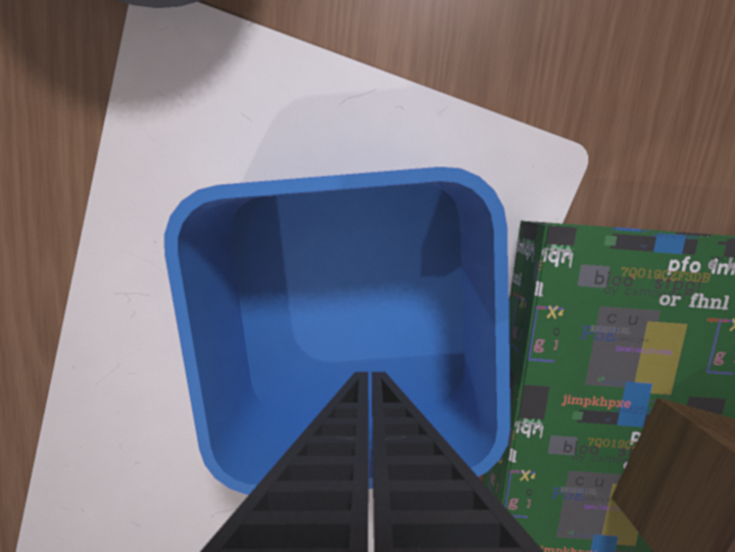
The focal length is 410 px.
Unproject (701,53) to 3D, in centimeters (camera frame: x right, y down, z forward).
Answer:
(13.9, -9.2, 17.2)

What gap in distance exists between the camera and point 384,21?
17.0 centimetres

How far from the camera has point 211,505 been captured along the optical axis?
0.701ft

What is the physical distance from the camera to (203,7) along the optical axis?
0.550ft

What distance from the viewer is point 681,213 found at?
7.28 inches

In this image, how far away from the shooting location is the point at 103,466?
0.210 m

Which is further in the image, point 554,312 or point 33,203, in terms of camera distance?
point 33,203

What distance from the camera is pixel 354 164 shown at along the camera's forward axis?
0.589 ft

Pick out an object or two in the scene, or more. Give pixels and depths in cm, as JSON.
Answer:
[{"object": "book", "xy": [605, 367], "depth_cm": 16.8}, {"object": "bin", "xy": [340, 308], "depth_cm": 18.9}]

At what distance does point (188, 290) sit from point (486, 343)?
0.106 meters

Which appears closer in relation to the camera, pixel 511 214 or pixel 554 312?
pixel 554 312

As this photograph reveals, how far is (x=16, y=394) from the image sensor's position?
0.204 meters

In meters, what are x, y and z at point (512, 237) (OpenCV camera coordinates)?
(0.065, -0.017, 0.185)

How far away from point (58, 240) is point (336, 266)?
0.419 ft

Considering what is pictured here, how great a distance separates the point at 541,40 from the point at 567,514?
20.2 centimetres

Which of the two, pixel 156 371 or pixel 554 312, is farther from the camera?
pixel 156 371

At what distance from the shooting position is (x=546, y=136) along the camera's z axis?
17.7 cm

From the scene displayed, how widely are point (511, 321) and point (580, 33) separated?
123 mm
